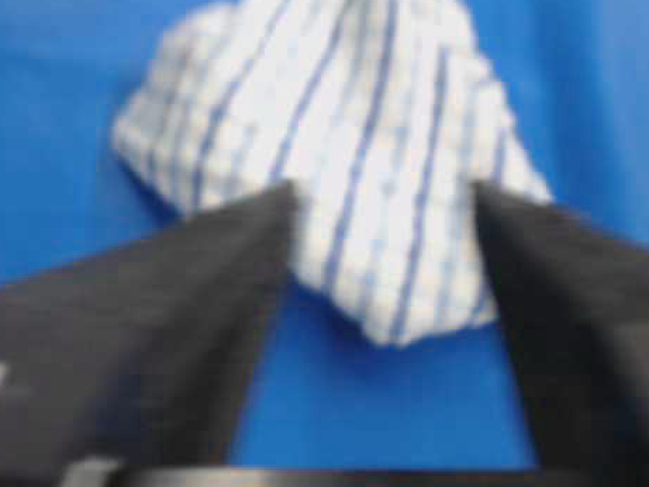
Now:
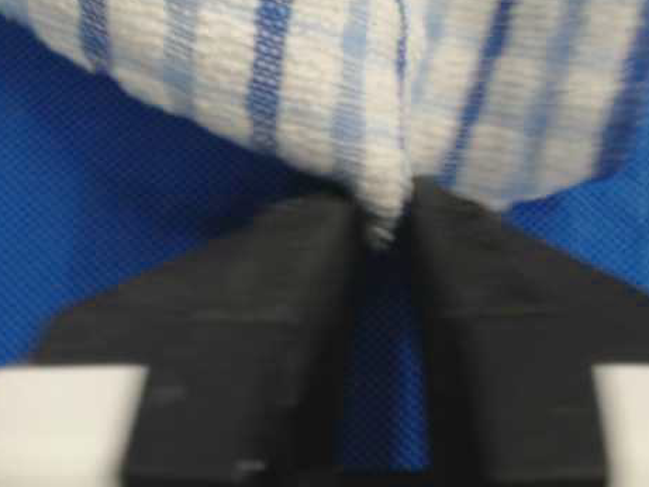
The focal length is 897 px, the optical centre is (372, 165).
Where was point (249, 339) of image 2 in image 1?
on the gripper
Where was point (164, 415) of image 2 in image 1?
on the gripper
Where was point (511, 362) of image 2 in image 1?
on the gripper
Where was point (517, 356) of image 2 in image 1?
on the gripper
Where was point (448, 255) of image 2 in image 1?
on the gripper
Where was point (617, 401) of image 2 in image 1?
on the gripper
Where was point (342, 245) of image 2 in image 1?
on the gripper
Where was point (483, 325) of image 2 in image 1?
on the gripper
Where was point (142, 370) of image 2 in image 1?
on the gripper
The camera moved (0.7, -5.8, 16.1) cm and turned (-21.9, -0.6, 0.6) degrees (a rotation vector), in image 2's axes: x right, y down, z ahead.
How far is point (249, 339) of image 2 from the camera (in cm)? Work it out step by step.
Match in image 1: it moves with the camera, so can't triangulate
Depth ≈ 7.9 cm
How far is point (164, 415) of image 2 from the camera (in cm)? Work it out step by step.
Match in image 1: it moves with the camera, so can't triangulate
Depth ≈ 6.8 cm
